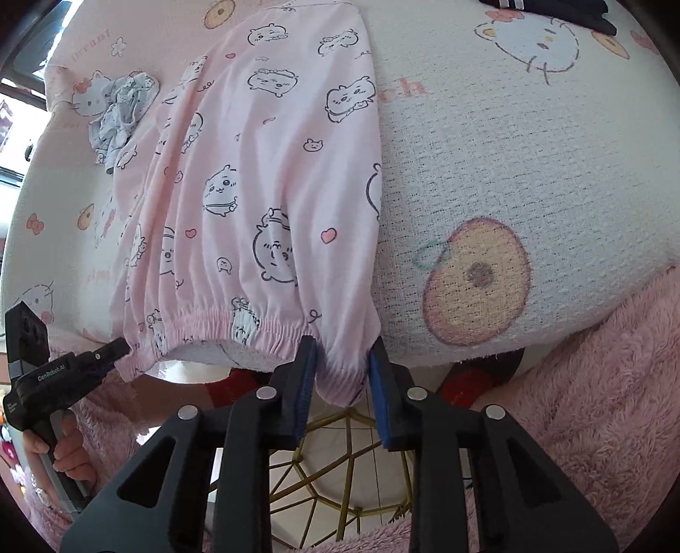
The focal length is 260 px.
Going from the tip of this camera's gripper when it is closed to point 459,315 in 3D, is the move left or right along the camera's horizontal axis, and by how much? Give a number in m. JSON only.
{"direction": "right", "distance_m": 0.056}

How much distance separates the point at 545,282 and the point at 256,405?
0.435 ft

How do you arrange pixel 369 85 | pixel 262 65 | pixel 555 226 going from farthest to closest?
pixel 262 65 → pixel 369 85 → pixel 555 226

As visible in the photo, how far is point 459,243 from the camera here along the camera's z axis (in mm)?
115

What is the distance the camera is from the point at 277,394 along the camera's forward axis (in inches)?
3.01

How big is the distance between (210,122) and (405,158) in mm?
162

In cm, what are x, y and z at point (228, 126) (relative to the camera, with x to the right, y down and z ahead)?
(-8.3, -11.6, 16.2)

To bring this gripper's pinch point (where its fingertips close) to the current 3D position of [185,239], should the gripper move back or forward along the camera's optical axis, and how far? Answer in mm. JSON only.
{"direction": "forward", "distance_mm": 32}

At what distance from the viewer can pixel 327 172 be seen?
0.123m

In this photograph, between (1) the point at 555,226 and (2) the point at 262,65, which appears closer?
(1) the point at 555,226

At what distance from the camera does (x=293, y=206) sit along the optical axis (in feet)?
0.421

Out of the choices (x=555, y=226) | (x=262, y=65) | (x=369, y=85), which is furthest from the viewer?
(x=262, y=65)

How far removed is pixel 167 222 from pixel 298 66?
6.38 inches

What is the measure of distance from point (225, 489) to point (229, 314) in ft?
0.369

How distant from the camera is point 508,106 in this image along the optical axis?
0.356 feet

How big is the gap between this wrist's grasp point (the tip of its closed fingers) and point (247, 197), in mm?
100

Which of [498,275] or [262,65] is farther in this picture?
[262,65]

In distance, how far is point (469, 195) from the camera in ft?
0.379

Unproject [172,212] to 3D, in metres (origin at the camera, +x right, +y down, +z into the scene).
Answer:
(-0.136, -0.056, 0.179)

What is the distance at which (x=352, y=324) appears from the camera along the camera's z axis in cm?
10.7

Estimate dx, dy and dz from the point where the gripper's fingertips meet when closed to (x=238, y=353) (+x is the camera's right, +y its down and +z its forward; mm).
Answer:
(-64, 10, 23)

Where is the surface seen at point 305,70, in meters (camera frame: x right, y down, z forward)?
(-0.024, -0.152, 0.145)

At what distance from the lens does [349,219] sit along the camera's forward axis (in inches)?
4.47

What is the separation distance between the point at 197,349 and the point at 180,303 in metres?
0.036

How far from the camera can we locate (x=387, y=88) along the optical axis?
13.7 centimetres

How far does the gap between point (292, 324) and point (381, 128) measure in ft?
0.397

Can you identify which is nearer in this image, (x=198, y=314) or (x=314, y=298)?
(x=314, y=298)
